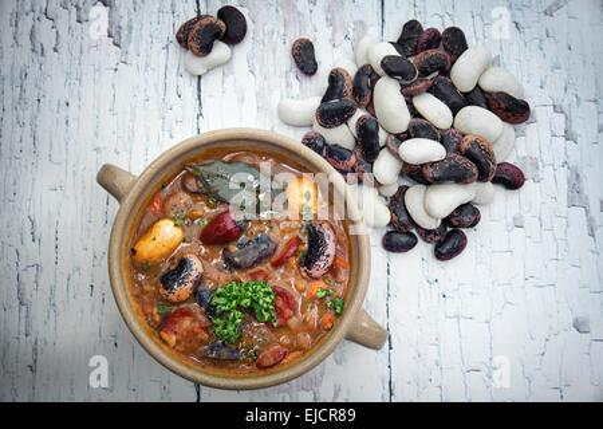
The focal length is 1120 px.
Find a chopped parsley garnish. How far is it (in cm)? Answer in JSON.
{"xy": [237, 304], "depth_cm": 48.4}
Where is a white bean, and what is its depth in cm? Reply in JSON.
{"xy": [390, 106], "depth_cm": 52.7}
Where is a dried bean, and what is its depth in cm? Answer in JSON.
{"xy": [450, 170], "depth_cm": 52.3}
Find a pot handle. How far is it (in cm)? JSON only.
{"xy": [366, 331], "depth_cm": 48.7}
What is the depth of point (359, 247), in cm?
48.5
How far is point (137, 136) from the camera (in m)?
0.546
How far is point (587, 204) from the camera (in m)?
0.557
